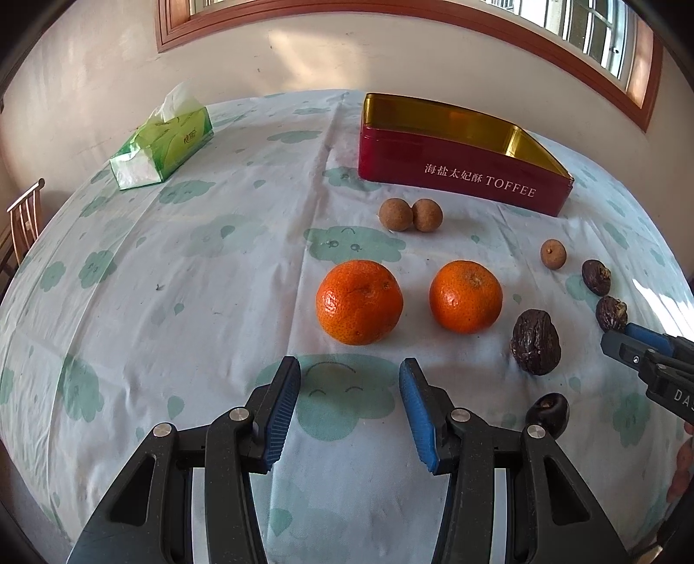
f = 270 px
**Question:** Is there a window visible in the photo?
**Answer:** Yes, part of a window with a reddish-brown frame is visible at the top.

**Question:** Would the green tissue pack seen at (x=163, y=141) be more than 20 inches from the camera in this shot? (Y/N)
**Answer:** N

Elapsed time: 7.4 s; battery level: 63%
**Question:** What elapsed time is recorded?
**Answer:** 7.4 s

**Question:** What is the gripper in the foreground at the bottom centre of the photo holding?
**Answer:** Nothing

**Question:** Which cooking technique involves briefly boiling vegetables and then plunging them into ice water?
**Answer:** Blanching

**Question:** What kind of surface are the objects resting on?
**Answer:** They are resting on a table covered with a pale cloth bearing a green cloud pattern.

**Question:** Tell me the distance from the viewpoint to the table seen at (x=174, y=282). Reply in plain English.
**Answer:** It's 6.1 inches away.

